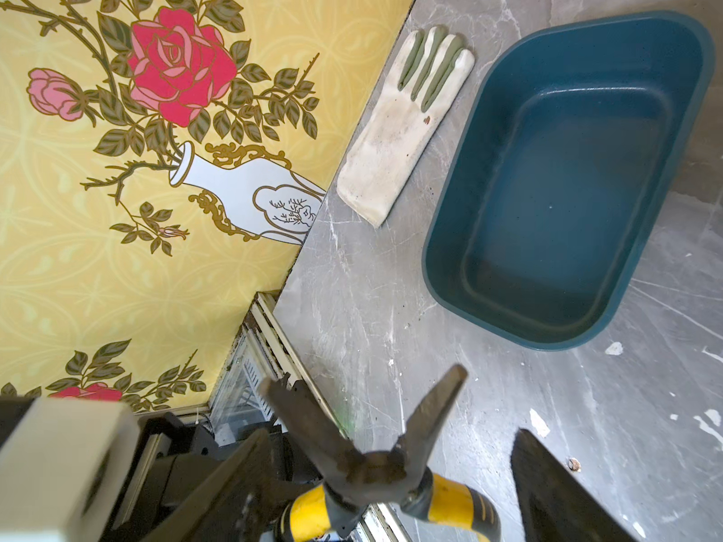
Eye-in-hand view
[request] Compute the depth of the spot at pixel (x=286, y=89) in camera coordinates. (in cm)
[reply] 48.3 centimetres.
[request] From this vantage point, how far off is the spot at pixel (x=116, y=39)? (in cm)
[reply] 37.1 centimetres.
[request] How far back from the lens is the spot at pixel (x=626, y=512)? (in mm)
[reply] 215 millimetres.
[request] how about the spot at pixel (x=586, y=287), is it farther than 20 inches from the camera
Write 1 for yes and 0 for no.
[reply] 0
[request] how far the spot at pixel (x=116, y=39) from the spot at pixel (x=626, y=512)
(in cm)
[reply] 65.5 centimetres.
